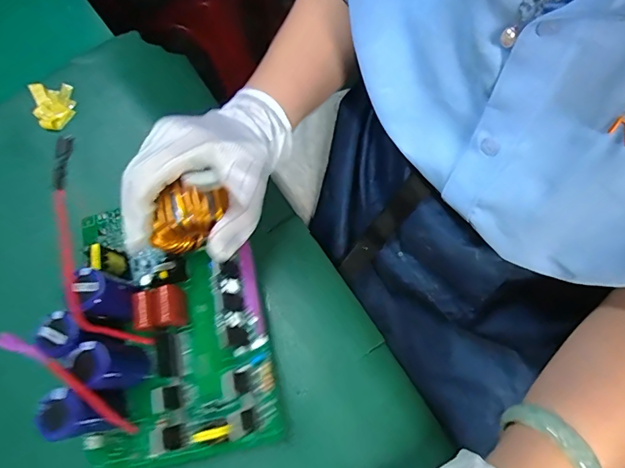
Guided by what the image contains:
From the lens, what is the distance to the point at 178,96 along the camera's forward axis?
1.428ft

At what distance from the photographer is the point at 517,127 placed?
0.872ft

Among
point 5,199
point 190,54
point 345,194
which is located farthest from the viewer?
point 190,54

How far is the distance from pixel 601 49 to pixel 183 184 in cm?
24.9

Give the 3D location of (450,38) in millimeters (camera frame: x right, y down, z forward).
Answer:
(87, -123, 270)

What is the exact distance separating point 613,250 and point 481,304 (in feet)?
0.49

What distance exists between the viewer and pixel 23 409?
30.9 centimetres

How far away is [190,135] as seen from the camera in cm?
28.9

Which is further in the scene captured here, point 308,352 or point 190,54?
point 190,54

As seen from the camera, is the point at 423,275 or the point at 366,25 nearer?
the point at 366,25

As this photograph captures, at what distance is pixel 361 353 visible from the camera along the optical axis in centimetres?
31.8

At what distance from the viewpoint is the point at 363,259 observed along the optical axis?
478 millimetres

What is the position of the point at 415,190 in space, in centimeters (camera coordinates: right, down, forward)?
(9.3, -3.9, 38.9)

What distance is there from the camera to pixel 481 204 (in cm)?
30.7

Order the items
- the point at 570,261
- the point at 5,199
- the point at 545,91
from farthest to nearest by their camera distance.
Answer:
the point at 5,199 → the point at 570,261 → the point at 545,91

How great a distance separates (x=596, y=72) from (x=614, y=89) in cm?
1.3

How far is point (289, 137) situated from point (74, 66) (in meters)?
0.22

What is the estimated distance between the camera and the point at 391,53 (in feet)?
1.05

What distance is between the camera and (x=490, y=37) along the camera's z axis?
23.8 cm

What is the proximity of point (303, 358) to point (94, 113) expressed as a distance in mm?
295

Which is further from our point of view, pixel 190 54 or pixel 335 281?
pixel 190 54

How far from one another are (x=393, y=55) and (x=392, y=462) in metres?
0.29

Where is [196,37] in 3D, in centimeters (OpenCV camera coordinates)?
(-23.7, -40.3, 90.1)
